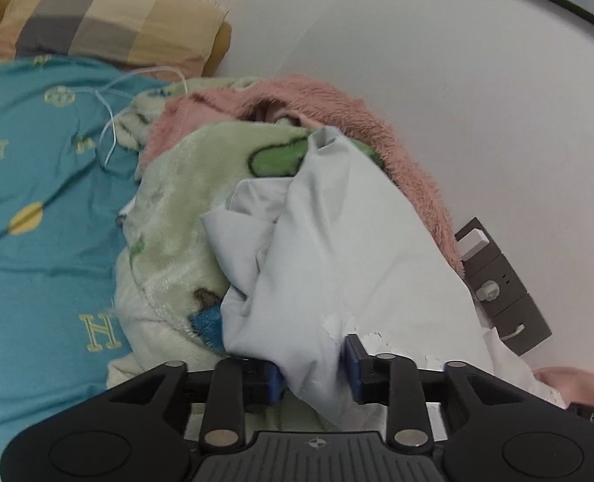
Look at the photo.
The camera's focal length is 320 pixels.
> The spot at pixel (376,88): less than 1800 mm from camera?
yes
> Determine whether the spot at pixel (93,271) is located at a distance greater than 800 mm from the camera.
no
> Farther one, the spot at pixel (53,185) or the spot at pixel (144,357)?
the spot at pixel (53,185)
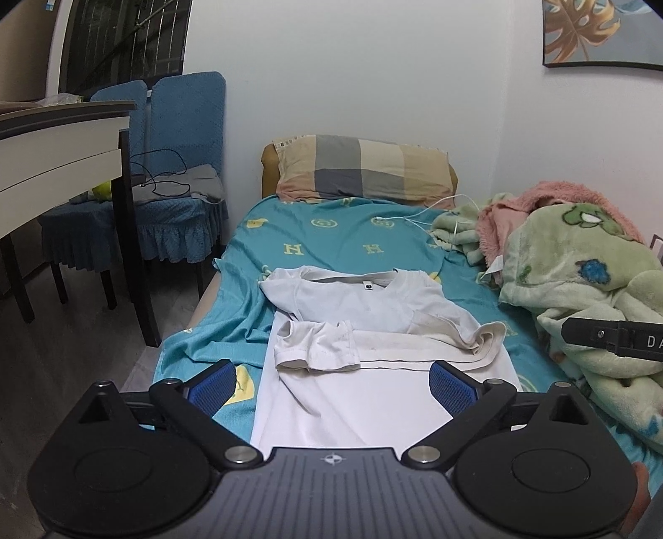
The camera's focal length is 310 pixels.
> The spot at pixel (590,270): less than 700 mm from camera?
yes
> Determine whether the spot at pixel (372,47) is located at a distance greater than 2000 mm from the camera.
no
> Farther one, the spot at pixel (152,295) or the spot at pixel (145,353)?
the spot at pixel (152,295)
